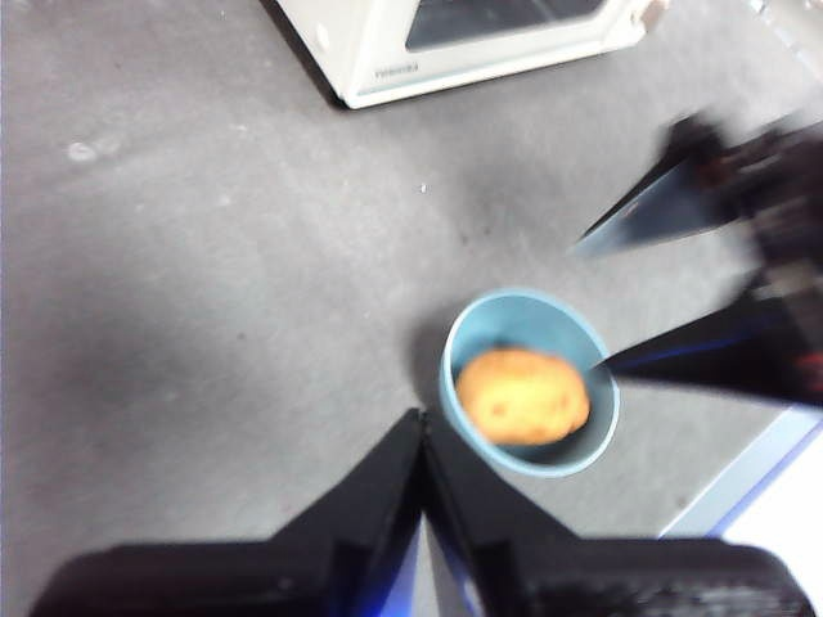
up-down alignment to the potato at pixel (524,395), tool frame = Down: 4.1 inches.
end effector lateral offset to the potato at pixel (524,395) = Right: 2.4 inches.
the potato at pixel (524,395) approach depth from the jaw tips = 8.3 inches.
